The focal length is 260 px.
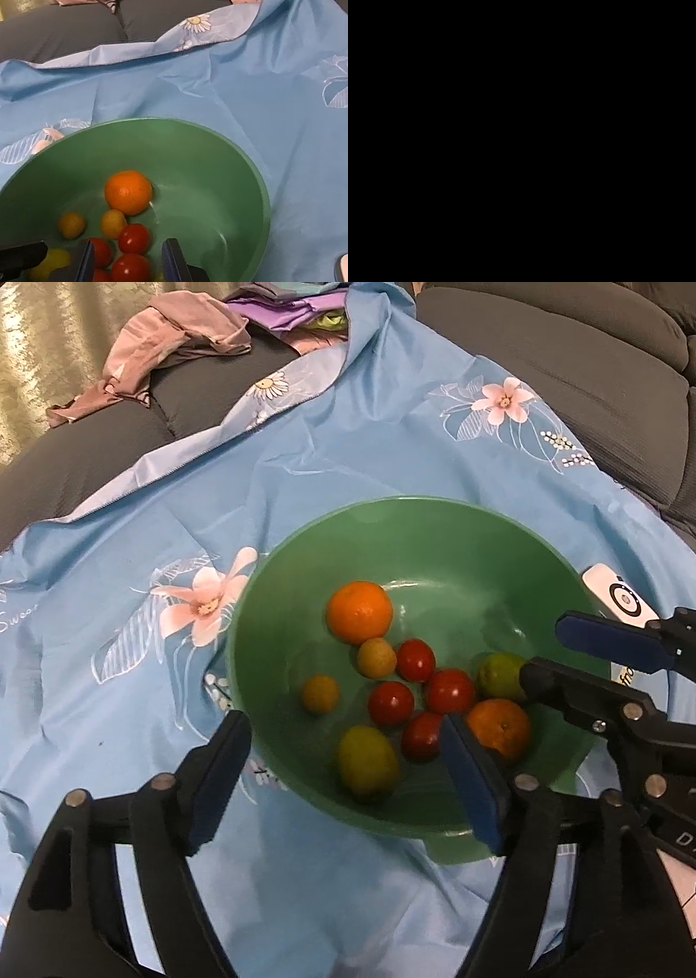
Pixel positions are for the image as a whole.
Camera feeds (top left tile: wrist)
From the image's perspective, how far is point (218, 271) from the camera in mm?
184

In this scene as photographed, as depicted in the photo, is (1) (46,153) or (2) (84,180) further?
(2) (84,180)

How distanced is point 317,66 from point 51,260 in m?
0.571

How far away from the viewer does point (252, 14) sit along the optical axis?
524 mm

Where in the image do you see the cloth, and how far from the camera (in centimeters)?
[282,90], 46.8 centimeters

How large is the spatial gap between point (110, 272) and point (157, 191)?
99 mm

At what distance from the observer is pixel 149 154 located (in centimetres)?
25.7

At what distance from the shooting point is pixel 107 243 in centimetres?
22.0

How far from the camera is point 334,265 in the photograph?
0.188 metres

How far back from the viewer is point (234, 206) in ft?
0.664

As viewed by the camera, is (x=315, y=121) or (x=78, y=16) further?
(x=78, y=16)

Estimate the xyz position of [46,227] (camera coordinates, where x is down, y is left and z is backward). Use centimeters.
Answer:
(8.1, 12.0, -21.9)

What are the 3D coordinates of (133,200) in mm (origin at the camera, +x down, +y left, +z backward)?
(54, 36, -231)

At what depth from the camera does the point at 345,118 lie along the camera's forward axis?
390 millimetres

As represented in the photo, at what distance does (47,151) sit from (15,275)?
0.472 feet

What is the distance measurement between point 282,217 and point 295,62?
0.412 m

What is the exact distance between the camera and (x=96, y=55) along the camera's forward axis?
56.1 cm

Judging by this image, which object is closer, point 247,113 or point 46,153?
point 46,153
